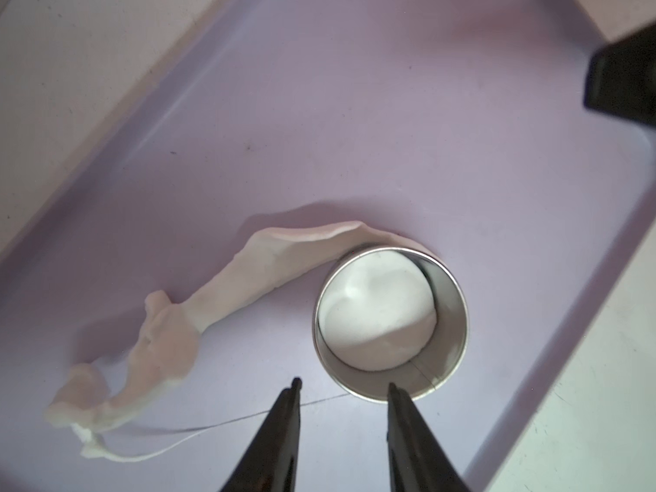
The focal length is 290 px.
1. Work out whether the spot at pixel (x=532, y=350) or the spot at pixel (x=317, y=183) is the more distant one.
The spot at pixel (x=532, y=350) is farther.
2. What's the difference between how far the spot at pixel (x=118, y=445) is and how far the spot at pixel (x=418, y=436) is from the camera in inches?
I'd say 3.2 in.
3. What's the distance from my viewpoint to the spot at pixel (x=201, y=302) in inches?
The camera is 6.0 in from the spot at pixel (x=201, y=302).
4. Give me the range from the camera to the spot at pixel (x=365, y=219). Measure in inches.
Depth: 6.4 in.
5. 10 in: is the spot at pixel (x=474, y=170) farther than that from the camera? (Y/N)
N
